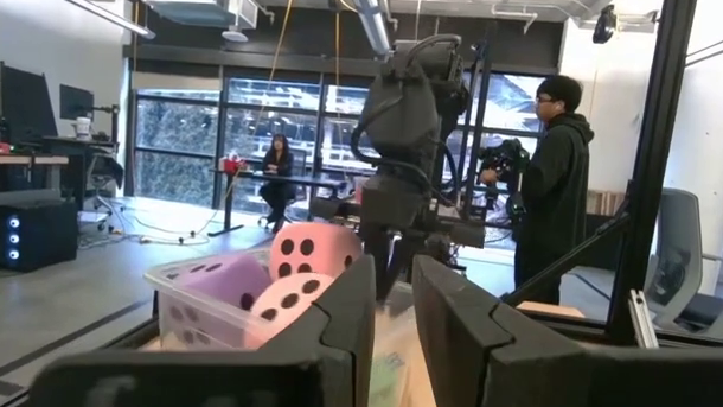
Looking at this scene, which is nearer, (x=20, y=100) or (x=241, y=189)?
(x=20, y=100)

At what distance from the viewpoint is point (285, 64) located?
4.83 m

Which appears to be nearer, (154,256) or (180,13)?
(154,256)

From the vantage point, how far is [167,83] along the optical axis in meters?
5.07

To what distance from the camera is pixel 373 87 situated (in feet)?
1.07

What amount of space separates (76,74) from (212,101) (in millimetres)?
1512

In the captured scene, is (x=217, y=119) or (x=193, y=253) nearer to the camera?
(x=193, y=253)

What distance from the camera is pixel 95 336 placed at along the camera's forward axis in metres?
2.10

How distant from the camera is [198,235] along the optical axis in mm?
4320

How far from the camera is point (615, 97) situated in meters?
4.18

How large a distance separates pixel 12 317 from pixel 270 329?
277.4cm

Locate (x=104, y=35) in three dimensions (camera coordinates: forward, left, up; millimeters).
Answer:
(4777, 3219, 2111)

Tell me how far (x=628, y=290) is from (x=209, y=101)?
5.22 m

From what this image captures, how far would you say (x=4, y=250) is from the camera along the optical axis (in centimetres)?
285.9

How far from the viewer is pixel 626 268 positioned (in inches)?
25.94

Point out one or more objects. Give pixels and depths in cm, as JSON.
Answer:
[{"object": "person", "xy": [556, 178], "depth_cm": 163.7}]

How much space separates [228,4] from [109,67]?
1.86m

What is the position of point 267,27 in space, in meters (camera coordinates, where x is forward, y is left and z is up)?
(4.822, 1.188, 2.210)
